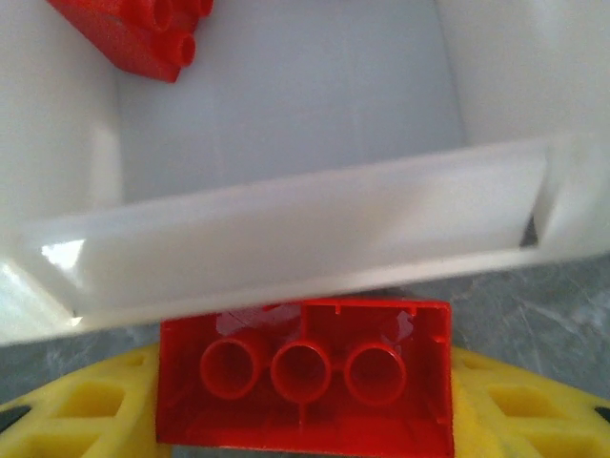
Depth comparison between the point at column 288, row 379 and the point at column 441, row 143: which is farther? The point at column 441, row 143.
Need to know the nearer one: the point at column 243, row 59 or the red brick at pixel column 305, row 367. The red brick at pixel column 305, row 367.
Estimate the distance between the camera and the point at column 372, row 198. About 6.2 centimeters.
